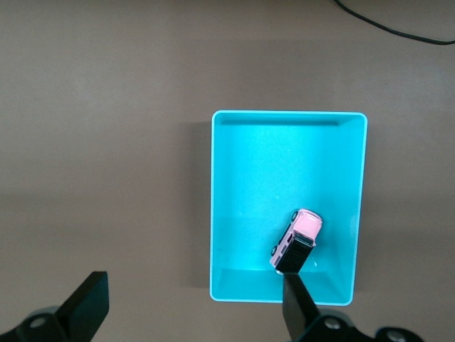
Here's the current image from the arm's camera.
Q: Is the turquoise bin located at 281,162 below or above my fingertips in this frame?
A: above
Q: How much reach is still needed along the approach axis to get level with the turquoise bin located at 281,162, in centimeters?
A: 41.2
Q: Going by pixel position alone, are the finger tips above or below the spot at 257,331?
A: above
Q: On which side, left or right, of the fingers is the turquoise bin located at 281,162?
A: right
